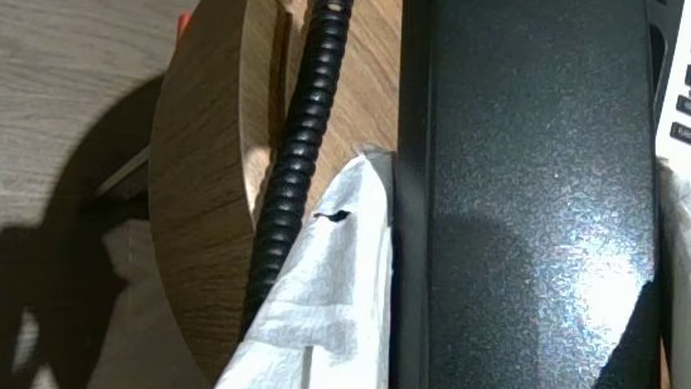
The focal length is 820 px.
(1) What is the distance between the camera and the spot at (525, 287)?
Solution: The depth is 3.6 in.
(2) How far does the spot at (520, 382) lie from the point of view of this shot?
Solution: Roughly 3.5 in.
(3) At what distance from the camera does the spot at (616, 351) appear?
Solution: I'd estimate 3.6 in.
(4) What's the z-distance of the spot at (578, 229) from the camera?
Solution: I'd say 3.7 in.
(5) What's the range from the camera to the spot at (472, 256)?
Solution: The depth is 3.7 in.
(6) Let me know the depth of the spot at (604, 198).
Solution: 3.7 in or so.
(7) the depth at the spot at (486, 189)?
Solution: I'd say 3.8 in.
